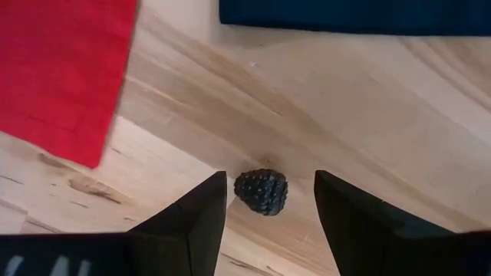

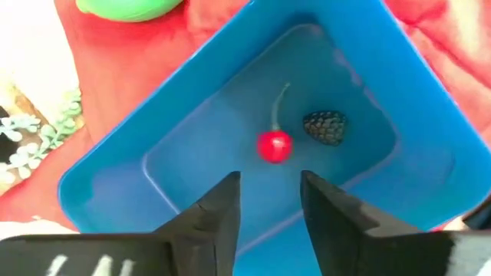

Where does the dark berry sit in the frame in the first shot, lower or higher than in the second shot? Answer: Lower
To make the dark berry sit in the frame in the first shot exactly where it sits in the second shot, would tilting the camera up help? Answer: No
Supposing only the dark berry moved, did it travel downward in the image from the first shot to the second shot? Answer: No
